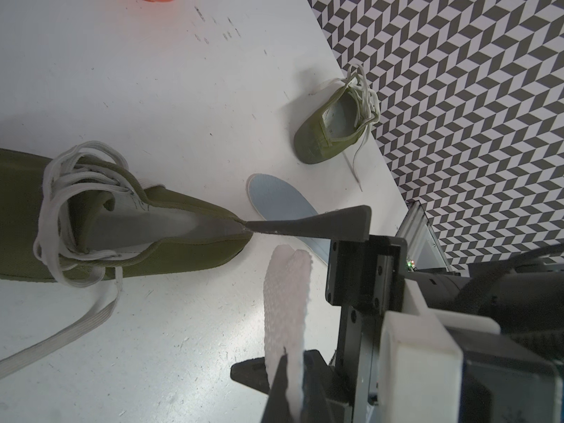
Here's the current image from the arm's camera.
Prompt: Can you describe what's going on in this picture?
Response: A robotic gripper is over a white surface with two green shoes with pale laces, a blue-grey insole and a pale textured strip, next to a black-and-white geometric pattern.

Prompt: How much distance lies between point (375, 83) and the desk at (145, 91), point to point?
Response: Roughly 52.6 centimetres

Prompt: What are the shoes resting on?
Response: A white surface.

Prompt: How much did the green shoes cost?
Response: The photo can't tell me what the shoes cost.

